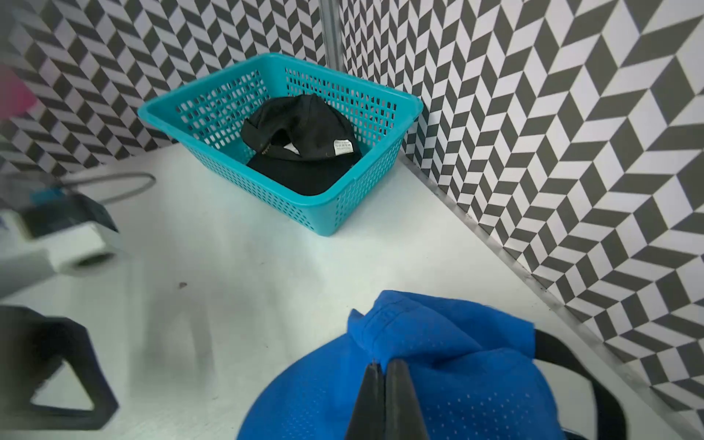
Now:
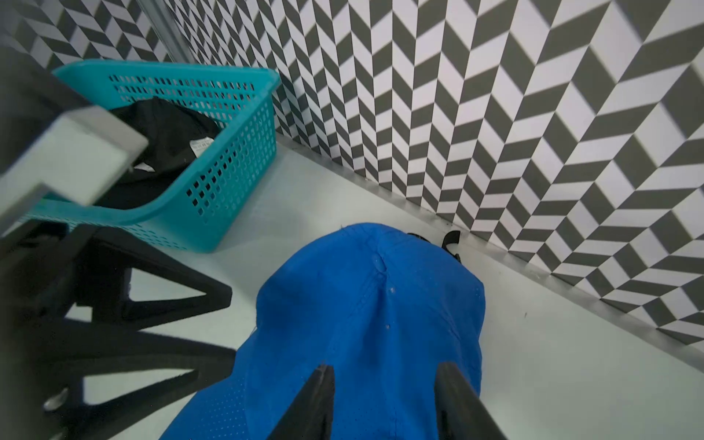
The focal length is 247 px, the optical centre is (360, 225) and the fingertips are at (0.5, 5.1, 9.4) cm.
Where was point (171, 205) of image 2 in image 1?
[330, 201]
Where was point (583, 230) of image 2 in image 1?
out of view
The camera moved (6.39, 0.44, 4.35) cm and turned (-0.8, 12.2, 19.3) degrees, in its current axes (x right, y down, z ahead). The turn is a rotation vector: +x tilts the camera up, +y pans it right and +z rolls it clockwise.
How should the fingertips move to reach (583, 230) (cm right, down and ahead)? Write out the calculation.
Same point in image 1: out of view, so can't triangulate
Depth ≈ 23.9 cm
Right of the camera ≈ 21.6 cm
Down from the camera ≈ 0.3 cm
Offset = (right, down, depth) - fingertips = (21.6, 0.3, 23.9) - (0.5, 5.1, 9.4) = (21.1, -4.8, 14.5) cm
Between the fingers? no
